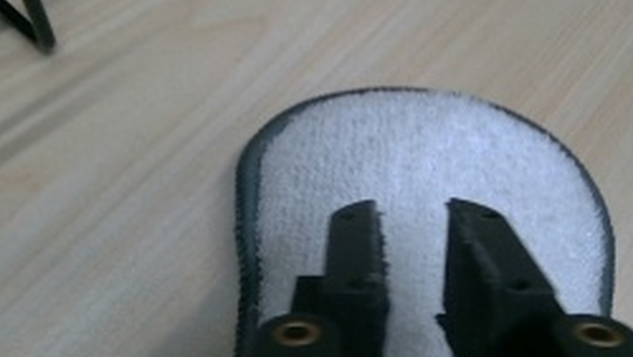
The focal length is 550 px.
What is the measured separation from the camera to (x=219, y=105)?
6.30 inches

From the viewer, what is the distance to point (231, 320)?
0.130 metres

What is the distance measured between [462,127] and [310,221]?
0.188ft

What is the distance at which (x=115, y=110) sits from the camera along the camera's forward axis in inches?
6.11

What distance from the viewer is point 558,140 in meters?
0.163

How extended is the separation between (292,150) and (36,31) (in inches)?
2.92

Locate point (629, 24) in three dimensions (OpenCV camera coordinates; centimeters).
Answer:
(11.8, -5.9, 20.1)

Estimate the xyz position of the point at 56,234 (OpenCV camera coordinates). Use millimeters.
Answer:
(-62, 14, 136)

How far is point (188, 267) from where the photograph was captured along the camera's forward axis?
0.447 feet

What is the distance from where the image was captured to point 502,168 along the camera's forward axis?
0.491 feet

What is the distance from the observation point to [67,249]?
0.135 meters

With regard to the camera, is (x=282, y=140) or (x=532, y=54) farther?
(x=532, y=54)

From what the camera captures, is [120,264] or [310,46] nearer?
[120,264]

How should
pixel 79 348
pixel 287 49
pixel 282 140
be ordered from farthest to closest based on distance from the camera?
pixel 287 49, pixel 282 140, pixel 79 348

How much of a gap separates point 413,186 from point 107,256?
0.077 metres

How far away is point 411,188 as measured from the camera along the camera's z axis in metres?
0.139

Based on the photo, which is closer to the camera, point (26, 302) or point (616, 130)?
point (26, 302)

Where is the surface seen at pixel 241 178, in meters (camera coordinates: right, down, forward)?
(-0.019, 0.000, 0.142)

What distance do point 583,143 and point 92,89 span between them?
14.8cm

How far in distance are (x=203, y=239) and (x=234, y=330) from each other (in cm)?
2.5

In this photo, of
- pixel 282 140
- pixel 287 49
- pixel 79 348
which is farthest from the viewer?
pixel 287 49

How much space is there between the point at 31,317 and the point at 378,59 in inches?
4.70

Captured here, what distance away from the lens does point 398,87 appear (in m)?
0.167
